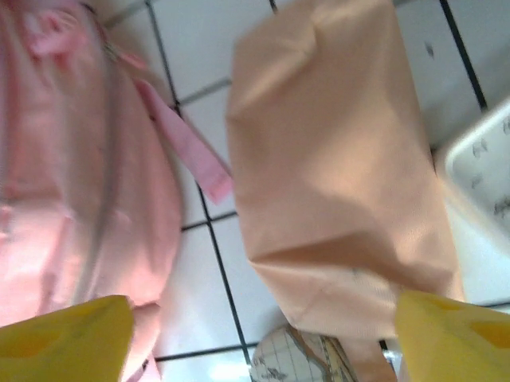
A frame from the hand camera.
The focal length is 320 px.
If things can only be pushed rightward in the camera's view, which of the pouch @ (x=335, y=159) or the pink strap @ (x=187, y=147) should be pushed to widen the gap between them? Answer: The pouch.
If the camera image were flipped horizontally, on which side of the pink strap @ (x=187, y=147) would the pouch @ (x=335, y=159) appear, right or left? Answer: Left.
